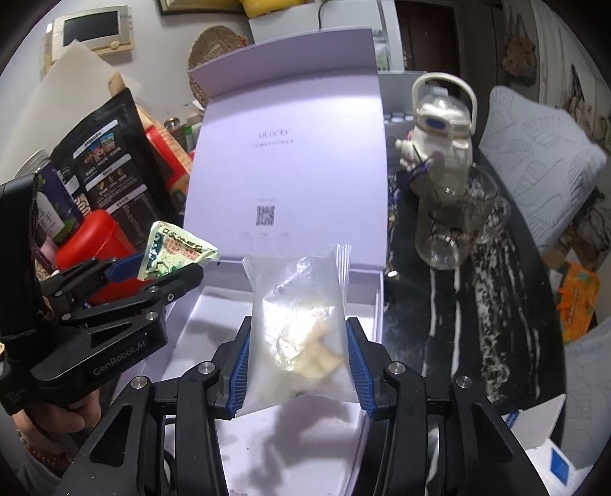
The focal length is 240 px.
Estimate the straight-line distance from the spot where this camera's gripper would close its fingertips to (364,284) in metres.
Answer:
0.094

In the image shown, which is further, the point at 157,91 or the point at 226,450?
the point at 157,91

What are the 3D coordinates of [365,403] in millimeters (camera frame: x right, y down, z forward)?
(22, 49, 67)

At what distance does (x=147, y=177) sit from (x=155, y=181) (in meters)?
0.014

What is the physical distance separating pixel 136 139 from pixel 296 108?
0.656 ft

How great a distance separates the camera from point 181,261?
16.8 cm

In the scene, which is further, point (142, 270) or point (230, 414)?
point (142, 270)

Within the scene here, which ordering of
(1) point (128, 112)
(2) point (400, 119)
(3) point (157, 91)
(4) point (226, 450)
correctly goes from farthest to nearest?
(3) point (157, 91) → (2) point (400, 119) → (1) point (128, 112) → (4) point (226, 450)

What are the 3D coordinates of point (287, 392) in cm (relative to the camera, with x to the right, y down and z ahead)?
(-0.6, 6.5, 10.2)

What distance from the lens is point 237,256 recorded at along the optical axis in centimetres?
22.9

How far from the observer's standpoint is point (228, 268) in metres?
0.239

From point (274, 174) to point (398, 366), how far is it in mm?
199

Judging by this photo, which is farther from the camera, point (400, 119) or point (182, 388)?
point (400, 119)

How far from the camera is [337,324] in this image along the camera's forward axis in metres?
0.112

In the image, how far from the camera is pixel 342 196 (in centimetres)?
19.8

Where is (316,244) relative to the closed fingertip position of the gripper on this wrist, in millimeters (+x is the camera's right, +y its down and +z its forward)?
(12, -50, 76)

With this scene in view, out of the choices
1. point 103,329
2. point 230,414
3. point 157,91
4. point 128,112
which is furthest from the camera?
point 157,91

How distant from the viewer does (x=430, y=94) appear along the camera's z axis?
22.3 cm

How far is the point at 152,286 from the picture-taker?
0.417 ft

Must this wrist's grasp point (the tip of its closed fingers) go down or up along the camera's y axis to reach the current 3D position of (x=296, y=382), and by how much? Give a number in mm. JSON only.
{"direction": "down", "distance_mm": 22}

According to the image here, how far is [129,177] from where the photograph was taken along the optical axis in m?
0.232

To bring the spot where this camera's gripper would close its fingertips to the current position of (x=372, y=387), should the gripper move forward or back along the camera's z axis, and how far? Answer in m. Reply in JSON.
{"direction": "back", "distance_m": 0.062}

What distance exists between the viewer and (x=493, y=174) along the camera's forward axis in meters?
0.356

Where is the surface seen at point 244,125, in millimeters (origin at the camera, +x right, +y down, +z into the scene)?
(-64, -153, 231)

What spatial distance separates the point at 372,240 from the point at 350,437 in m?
0.168

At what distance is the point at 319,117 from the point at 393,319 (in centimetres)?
21.7

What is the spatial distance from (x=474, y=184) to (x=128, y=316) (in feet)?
1.136
